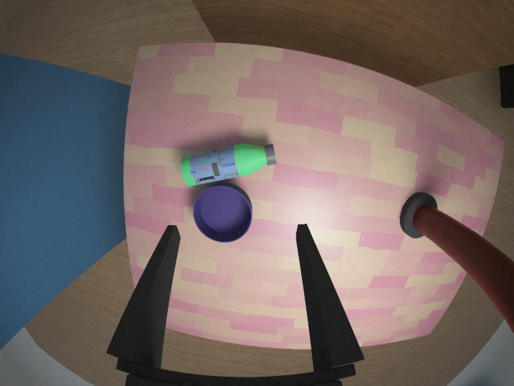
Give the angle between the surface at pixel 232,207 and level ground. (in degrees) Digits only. 0
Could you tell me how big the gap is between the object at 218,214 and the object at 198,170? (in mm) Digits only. 6
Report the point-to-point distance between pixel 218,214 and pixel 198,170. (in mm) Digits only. 93
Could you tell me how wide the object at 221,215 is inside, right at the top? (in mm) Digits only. 89
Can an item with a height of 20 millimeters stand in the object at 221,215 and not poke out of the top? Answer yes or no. yes
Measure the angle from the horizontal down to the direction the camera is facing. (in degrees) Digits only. 76
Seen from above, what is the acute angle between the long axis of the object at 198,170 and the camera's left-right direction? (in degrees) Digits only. 11
